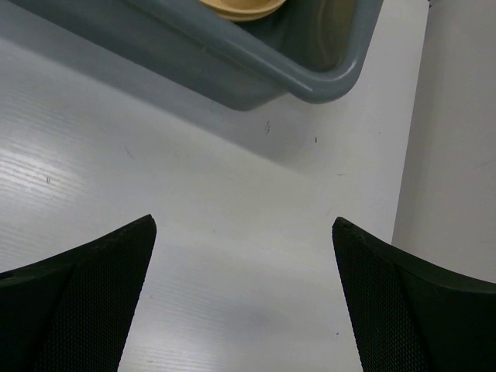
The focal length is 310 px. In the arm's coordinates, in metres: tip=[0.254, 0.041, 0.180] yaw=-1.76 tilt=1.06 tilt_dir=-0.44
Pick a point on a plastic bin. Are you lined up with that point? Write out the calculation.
Plastic bin: at (305, 50)
Where the gripper would land if it went straight down: (180, 224)
Error right in the picture ≈ 0.109 m
Error up in the picture ≈ 0.178 m
Picture right, in the arm's axes = (cos(yaw), sin(yaw)) = (cos(-1.76), sin(-1.76)) = (-0.188, -0.982)
Picture up, in the arm's axes = (-sin(yaw), cos(yaw)) = (0.982, -0.188)
Move = error right · picture right + error up · picture up = 0.109 · (-0.188, -0.982) + 0.178 · (0.982, -0.188) = (0.154, -0.141) m
Target = tip + move = (0.254, 0.041) + (0.154, -0.141) = (0.408, -0.100) m
Length of the move = √(0.154² + (-0.141)²) = 0.209 m
Lined up (within 0.02 m)? 0.209 ≥ 0.02, so no
